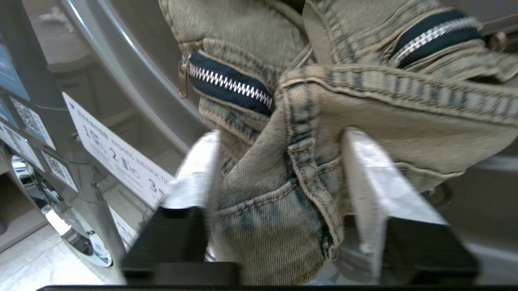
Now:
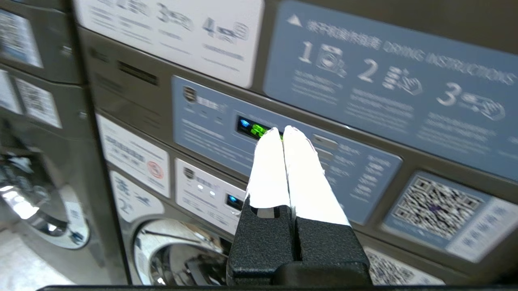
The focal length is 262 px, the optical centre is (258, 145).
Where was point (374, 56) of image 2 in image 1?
out of view
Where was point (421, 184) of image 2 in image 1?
out of view
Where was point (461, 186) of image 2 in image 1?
out of view
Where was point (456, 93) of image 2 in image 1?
out of view
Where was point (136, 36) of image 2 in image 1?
[131, 185]
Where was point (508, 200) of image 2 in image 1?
out of view
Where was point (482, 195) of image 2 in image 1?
out of view
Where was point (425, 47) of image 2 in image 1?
out of view
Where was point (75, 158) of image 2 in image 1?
[94, 214]
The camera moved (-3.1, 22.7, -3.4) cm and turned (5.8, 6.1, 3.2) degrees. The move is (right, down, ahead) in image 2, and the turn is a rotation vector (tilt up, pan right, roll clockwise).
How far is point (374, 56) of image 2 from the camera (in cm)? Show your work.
Same point in image 1: out of view, so can't triangulate
Depth: about 22.3 cm
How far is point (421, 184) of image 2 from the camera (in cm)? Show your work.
Same point in image 1: out of view, so can't triangulate
Depth: about 26.2 cm
